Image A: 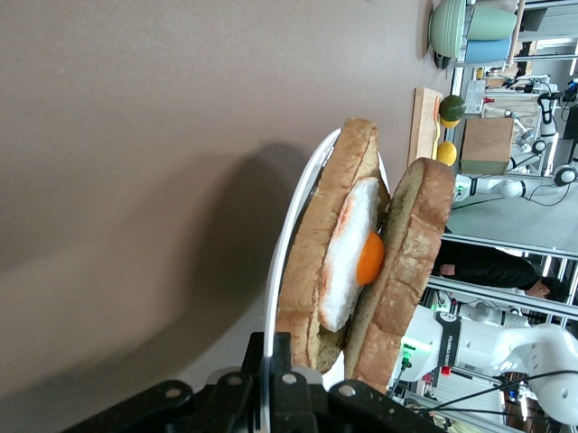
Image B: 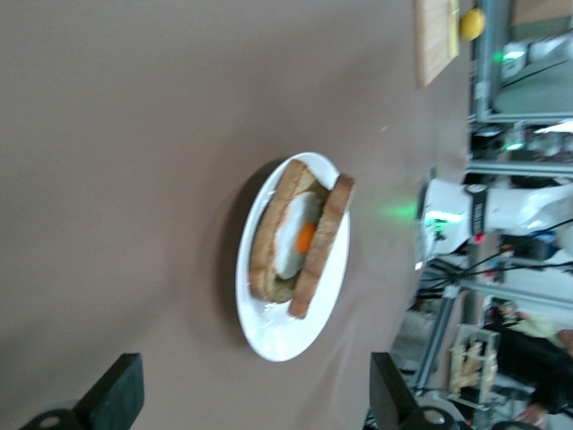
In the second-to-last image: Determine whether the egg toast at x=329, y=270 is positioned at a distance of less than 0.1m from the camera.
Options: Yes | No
No
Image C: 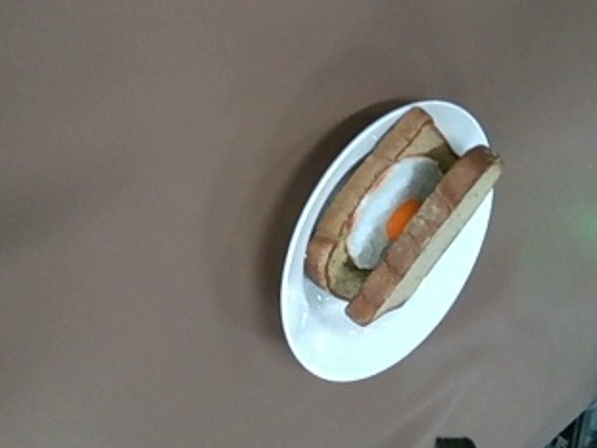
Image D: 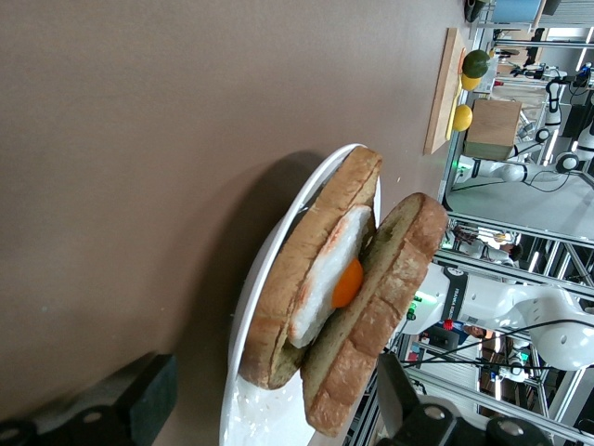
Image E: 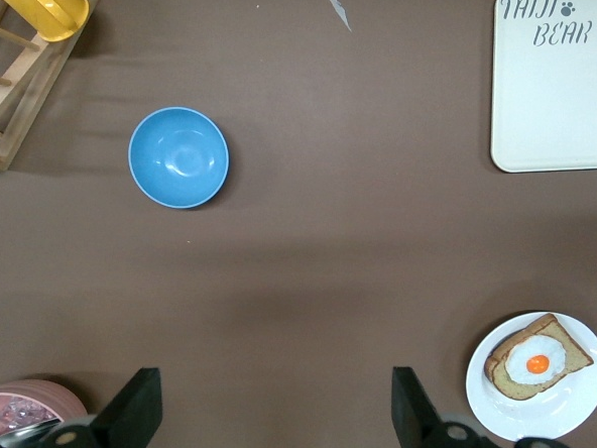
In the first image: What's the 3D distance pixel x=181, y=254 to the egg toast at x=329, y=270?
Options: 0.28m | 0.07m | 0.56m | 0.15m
0.07m
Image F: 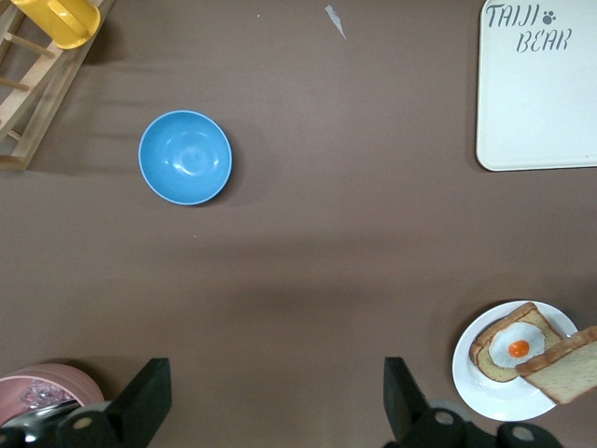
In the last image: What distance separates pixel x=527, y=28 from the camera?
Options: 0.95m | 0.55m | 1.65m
0.55m
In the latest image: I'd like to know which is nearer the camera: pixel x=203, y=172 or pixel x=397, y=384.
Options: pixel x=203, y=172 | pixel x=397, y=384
pixel x=397, y=384
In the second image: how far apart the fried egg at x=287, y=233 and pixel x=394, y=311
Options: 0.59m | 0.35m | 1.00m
0.59m
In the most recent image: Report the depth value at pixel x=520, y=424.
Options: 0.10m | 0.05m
0.10m
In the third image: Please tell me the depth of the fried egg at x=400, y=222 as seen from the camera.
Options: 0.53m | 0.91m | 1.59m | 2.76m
0.53m
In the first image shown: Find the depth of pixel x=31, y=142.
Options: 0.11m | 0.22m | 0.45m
0.11m
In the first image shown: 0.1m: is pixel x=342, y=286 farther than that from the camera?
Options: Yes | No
Yes
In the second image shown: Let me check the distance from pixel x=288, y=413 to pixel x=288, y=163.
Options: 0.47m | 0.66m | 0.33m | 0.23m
0.33m
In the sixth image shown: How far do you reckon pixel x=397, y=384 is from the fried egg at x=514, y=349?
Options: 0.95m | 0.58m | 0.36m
0.58m
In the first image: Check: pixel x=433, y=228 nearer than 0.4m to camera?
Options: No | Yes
Yes
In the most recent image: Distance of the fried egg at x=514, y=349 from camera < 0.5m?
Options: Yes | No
No
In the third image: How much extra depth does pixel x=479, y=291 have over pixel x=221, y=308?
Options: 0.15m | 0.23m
0.23m
